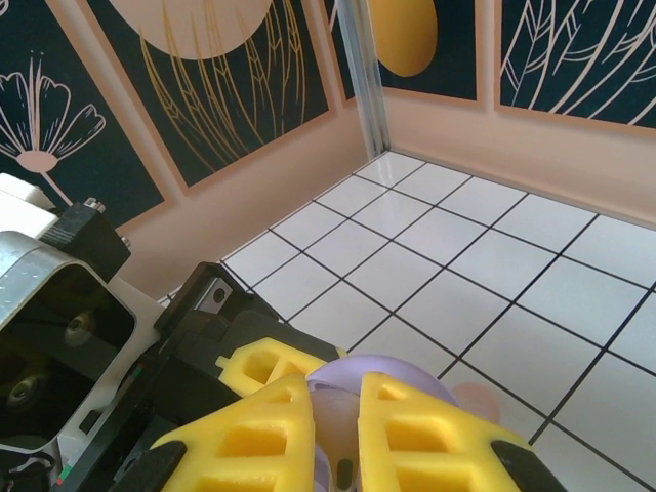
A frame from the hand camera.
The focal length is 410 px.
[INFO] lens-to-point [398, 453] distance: 6.1 centimetres.
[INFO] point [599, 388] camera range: 37.5 centimetres.
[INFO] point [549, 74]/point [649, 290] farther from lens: Point [549, 74].
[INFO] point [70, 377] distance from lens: 10.5 centimetres.
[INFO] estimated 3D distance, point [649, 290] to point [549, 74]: 29.6 centimetres.
